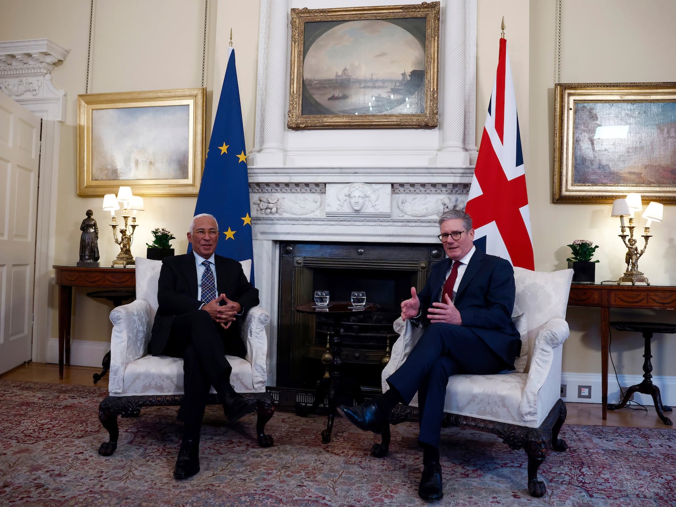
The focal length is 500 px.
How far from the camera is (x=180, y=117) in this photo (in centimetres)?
463

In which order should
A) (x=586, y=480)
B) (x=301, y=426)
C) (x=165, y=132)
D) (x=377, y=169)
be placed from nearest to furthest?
1. (x=586, y=480)
2. (x=301, y=426)
3. (x=377, y=169)
4. (x=165, y=132)

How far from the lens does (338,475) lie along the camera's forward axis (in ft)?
7.98

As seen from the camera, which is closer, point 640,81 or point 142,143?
point 640,81

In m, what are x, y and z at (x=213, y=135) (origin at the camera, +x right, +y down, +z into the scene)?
(-1.01, -0.95, 4.04)

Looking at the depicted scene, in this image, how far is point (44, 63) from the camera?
4917 millimetres

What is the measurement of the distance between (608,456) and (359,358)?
69.8 inches

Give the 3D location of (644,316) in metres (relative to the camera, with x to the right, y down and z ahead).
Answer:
(2.49, 0.51, 3.96)

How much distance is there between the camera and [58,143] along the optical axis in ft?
16.2

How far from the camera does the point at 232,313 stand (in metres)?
2.87

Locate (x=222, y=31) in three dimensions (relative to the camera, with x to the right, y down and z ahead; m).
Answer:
(-1.00, -1.93, 4.33)

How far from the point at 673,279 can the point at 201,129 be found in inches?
166

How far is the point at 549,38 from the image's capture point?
4.13 metres

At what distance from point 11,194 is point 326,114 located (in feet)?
9.45

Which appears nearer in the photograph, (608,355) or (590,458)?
(590,458)

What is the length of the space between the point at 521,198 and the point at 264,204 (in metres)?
2.03

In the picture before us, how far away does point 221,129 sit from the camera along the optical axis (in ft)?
13.2

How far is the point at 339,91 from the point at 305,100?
302 mm

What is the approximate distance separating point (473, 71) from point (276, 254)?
2.18 meters

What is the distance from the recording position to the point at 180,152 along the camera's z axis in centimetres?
464

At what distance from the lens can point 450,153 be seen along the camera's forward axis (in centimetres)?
385

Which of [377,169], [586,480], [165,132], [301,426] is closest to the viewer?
[586,480]
